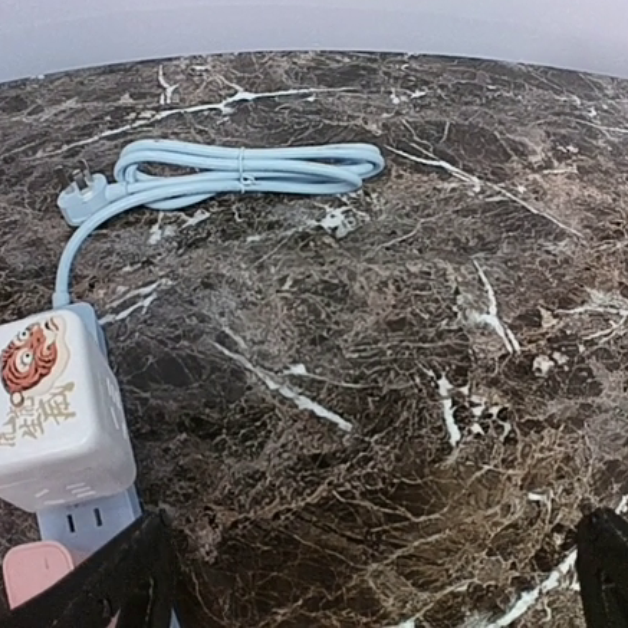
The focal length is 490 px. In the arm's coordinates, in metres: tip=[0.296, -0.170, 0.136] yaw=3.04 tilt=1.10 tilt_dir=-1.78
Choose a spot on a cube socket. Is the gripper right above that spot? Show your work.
Cube socket: pixel (39, 404)
Spot straight below the gripper: (323, 584)
Offset right in the picture: about -0.103 m
Offset up in the picture: about 0.037 m
Picture right, in the arm's axes = (cos(yaw), sin(yaw)) = (cos(3.04), sin(3.04)) = (-0.995, 0.101)
Picture up, in the arm's axes = (-sin(yaw), cos(yaw)) = (-0.101, -0.995)
Move = offset right * picture right + offset up * picture up = -0.103 * (-0.995, 0.101) + 0.037 * (-0.101, -0.995) = (0.099, -0.047) m
Target = tip + move = (0.296, -0.170) + (0.099, -0.047) = (0.395, -0.217) m
Length of the move = sqrt(0.099^2 + (-0.047)^2) = 0.110 m
Lined up (within 0.02 m)? 0.110 >= 0.02, so no
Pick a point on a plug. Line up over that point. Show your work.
Plug: pixel (74, 200)
Spot straight below the gripper: (323, 584)
Offset right in the picture: about -0.170 m
Offset up in the picture: about 0.193 m
Picture right, in the arm's axes = (cos(yaw), sin(yaw)) = (cos(3.04), sin(3.04)) = (-0.995, 0.101)
Picture up, in the arm's axes = (-sin(yaw), cos(yaw)) = (-0.101, -0.995)
Move = offset right * picture right + offset up * picture up = -0.170 * (-0.995, 0.101) + 0.193 * (-0.101, -0.995) = (0.150, -0.209) m
Target = tip + move = (0.296, -0.170) + (0.150, -0.209) = (0.446, -0.379) m
Length of the move = sqrt(0.150^2 + (-0.209)^2) = 0.257 m
Lined up before moving (within 0.02 m)? 0.257 >= 0.02, so no
